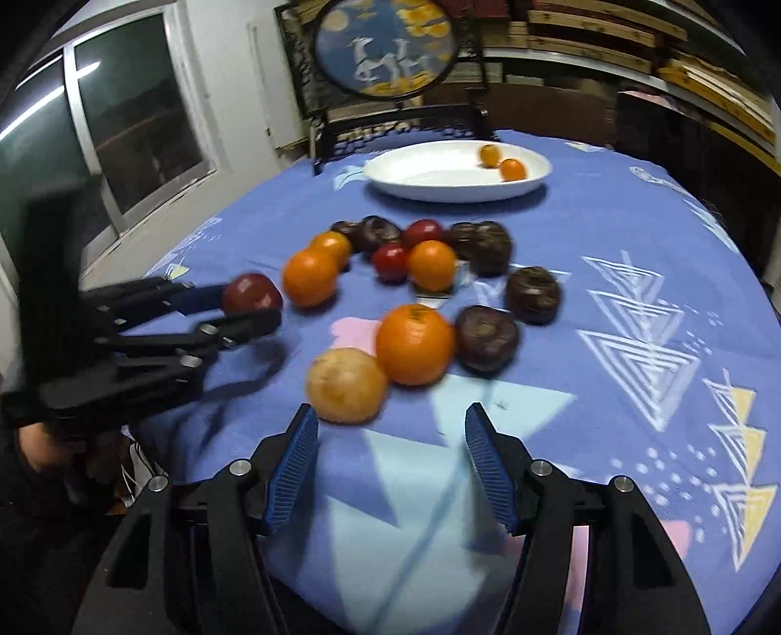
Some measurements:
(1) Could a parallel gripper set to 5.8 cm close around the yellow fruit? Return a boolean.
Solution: true
